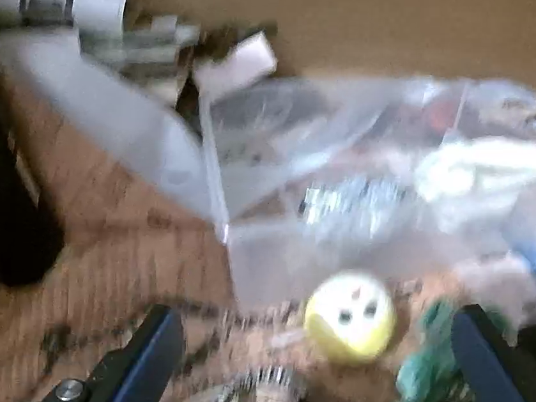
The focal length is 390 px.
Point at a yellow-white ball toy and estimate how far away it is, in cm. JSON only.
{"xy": [350, 326], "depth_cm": 19.3}
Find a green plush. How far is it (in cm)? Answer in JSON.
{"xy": [430, 368], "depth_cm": 15.2}
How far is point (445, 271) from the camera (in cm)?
26.3
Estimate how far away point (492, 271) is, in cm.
26.6
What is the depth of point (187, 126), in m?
0.308
